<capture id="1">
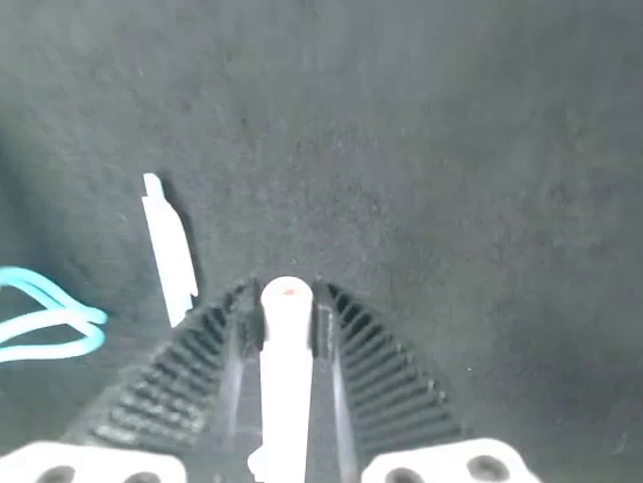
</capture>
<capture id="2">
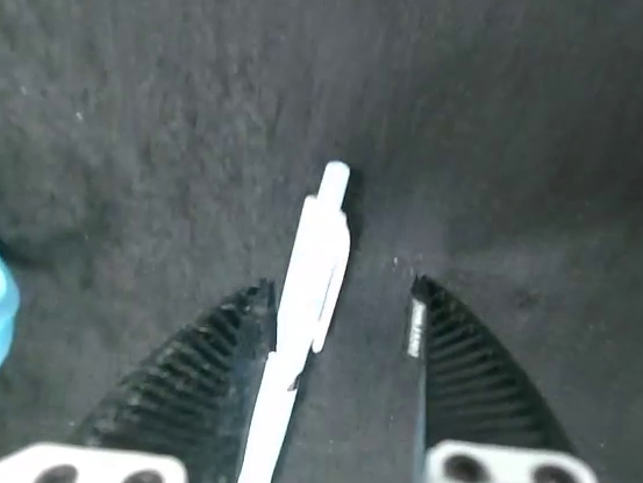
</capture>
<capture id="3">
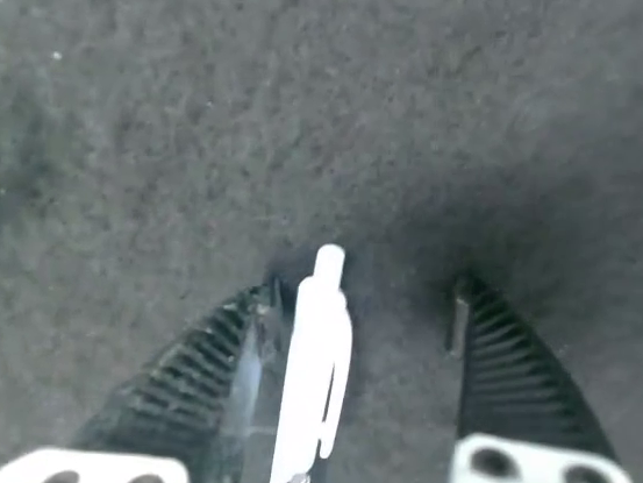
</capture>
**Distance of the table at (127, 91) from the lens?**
101 mm

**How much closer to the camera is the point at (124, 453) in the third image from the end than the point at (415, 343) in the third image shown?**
45 mm

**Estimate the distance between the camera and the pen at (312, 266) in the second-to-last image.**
133 mm

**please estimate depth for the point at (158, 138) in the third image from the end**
249 mm

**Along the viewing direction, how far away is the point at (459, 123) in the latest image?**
98 mm

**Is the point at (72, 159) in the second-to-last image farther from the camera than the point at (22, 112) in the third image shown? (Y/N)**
Y

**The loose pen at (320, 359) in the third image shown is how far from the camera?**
122 mm

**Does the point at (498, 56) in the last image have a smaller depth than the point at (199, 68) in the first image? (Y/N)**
Y

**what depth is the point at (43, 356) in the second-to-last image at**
167 mm

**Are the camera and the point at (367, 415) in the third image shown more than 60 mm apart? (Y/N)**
Y

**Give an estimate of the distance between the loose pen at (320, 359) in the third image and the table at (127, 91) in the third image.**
70 mm

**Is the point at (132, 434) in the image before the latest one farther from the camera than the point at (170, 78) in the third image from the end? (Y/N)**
N

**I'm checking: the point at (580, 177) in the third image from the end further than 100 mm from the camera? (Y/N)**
Y

